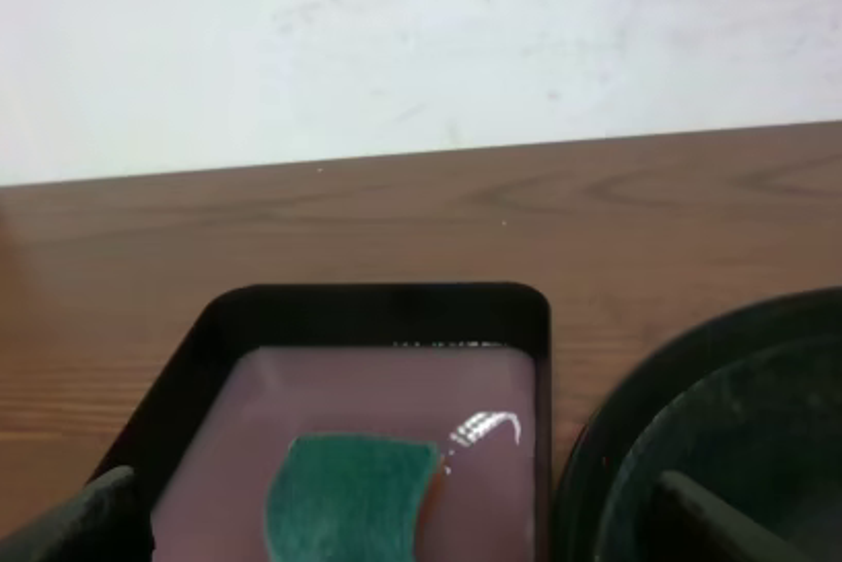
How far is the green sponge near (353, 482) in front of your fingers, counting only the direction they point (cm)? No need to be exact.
Estimated 13 centimetres.

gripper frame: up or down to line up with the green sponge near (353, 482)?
Go down.

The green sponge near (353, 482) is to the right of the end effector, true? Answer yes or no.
No.

